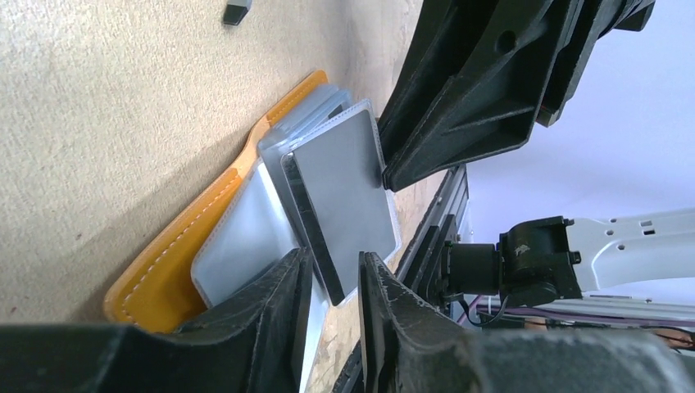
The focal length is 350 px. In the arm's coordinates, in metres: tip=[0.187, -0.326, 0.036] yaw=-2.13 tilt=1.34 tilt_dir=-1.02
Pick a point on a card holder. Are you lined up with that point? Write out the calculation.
Card holder: at (152, 299)
Going straight down, the gripper lands at: (277, 258)
Error right in the image ~ -0.063 m
Error up in the image ~ -0.016 m
Image right, in the arm's axes = (cos(yaw), sin(yaw)) = (cos(-2.13), sin(-2.13)) = (-0.531, -0.848)
Image up, in the arm's axes = (-sin(yaw), cos(yaw)) = (0.848, -0.531)
Move = error right * image right + error up * image up = -0.063 * (-0.531, -0.848) + (-0.016) * (0.848, -0.531) = (0.020, 0.062) m
Goal = tip + move = (0.187, -0.326) + (0.020, 0.062) = (0.207, -0.264) m
Distance to move = sqrt(0.020**2 + 0.062**2) = 0.065 m
Lined up (within 0.02 m)? 0.065 >= 0.02, so no
